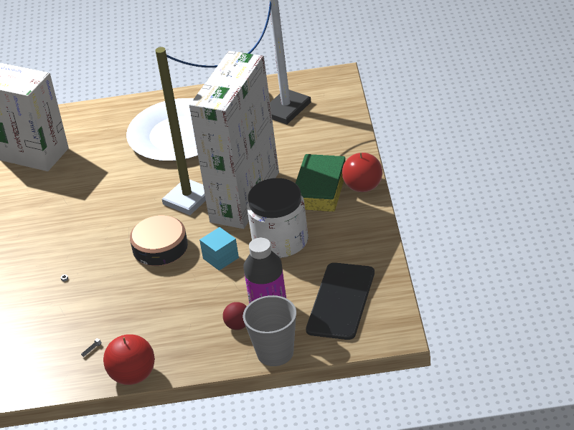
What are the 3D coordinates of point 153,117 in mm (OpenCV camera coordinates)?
(-226, -165, 2434)

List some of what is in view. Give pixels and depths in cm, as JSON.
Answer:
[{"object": "phone", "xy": [340, 301], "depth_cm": 205.1}, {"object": "jar", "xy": [278, 216], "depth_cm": 209.0}]

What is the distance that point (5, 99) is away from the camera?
2293 mm

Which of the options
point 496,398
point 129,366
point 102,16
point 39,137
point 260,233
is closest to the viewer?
point 129,366

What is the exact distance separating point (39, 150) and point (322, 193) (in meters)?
0.485

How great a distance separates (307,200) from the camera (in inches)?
86.97

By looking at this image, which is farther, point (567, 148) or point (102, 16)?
point (102, 16)

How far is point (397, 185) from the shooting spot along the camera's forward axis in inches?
133.01

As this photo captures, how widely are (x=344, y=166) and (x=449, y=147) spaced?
1.286m

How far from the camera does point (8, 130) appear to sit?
234.0cm

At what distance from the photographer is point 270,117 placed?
2224mm

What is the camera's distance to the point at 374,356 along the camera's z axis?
1973 mm

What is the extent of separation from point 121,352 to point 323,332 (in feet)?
0.935

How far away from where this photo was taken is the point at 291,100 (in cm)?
242.3

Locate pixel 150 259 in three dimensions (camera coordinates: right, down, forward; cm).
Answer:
(-20.5, 6.7, 214.7)

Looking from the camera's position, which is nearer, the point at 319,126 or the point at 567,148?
the point at 319,126

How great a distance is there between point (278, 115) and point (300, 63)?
1429mm

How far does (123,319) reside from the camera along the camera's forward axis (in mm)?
2079
